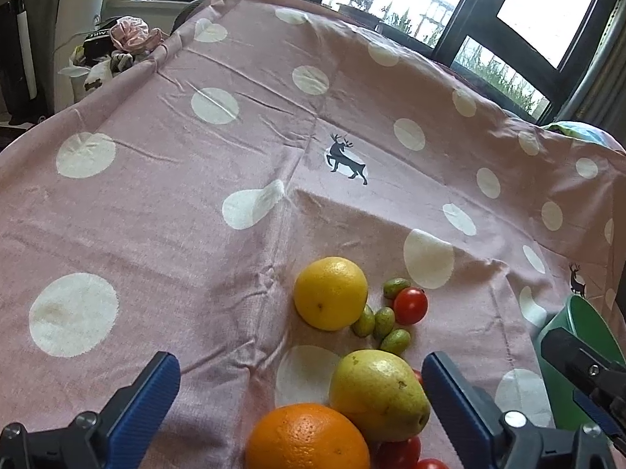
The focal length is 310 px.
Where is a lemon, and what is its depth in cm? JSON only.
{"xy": [330, 291], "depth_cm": 19.9}
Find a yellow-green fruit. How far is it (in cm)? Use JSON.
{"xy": [374, 388], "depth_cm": 15.3}
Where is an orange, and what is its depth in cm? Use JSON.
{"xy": [308, 460], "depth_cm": 11.4}
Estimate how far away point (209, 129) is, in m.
0.34
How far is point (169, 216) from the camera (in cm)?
24.7
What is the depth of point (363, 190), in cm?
36.6
